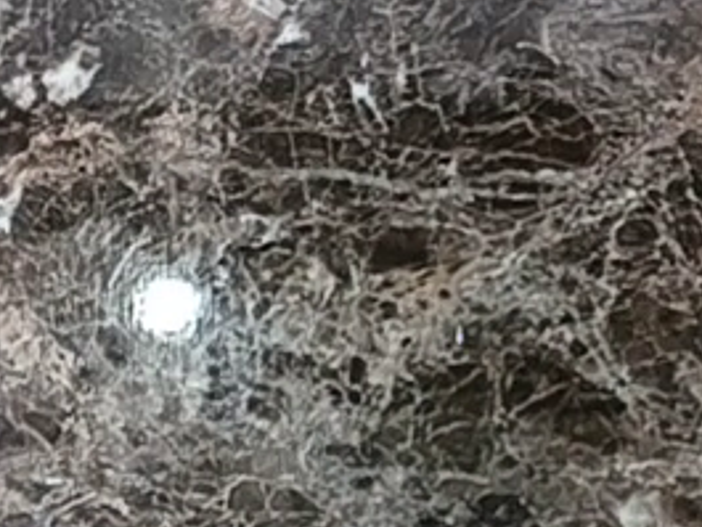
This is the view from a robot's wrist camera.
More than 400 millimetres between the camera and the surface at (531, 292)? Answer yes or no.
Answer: no
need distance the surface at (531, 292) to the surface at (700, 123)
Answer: 48 millimetres
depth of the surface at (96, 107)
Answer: 208 millimetres
